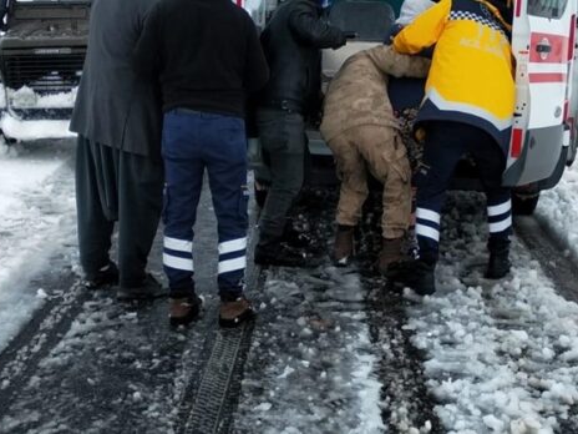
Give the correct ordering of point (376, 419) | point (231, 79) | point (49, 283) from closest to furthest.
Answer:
point (376, 419)
point (231, 79)
point (49, 283)

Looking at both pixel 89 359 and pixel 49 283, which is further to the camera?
pixel 49 283

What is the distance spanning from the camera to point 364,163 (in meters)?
5.38

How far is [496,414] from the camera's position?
3562 millimetres

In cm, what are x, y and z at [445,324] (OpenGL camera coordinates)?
(84, -58, -448)

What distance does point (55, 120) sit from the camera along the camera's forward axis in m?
8.33

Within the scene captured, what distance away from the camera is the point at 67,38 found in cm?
837

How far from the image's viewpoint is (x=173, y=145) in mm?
4392

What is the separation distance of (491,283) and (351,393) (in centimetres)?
168

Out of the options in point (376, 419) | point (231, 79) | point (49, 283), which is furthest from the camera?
point (49, 283)

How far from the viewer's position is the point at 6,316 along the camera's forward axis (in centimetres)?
467

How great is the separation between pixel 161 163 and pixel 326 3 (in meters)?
1.54

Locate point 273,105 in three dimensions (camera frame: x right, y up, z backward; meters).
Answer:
(-0.10, 0.69, -5.23)

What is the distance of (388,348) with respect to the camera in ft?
13.8

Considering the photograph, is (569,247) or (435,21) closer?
(435,21)

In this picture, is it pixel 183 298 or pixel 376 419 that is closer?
pixel 376 419

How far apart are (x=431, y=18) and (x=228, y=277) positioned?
1.91 m

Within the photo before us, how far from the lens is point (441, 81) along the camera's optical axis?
15.7 ft

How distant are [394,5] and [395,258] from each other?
3529mm

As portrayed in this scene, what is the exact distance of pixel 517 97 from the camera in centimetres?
482

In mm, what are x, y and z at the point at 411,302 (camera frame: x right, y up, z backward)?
(711, -494, -4828)

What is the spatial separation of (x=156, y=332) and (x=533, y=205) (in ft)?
11.3

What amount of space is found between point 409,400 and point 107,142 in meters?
2.13
